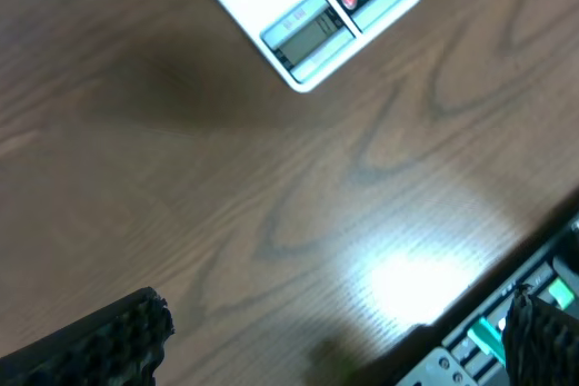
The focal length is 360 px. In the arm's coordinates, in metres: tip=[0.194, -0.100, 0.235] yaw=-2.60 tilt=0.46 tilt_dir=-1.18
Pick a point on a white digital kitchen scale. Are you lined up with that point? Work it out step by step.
White digital kitchen scale: at (310, 23)
Spot straight below the gripper: (318, 222)
Error right in the picture: about -0.010 m
Error up in the picture: about 0.177 m
Picture right, in the arm's axes = (cos(yaw), sin(yaw)) = (cos(-2.60), sin(-2.60)) = (-0.857, -0.516)
Picture up, in the arm's axes = (-sin(yaw), cos(yaw)) = (0.516, -0.857)
Move = error right * picture right + error up * picture up = -0.010 * (-0.857, -0.516) + 0.177 * (0.516, -0.857) = (0.100, -0.147) m
New position = tip + move = (0.194, -0.100) + (0.100, -0.147) = (0.294, -0.247) m
Length of the move = sqrt(0.100^2 + (-0.147)^2) = 0.178 m
Lined up (within 0.02 m)? 0.178 >= 0.02, so no
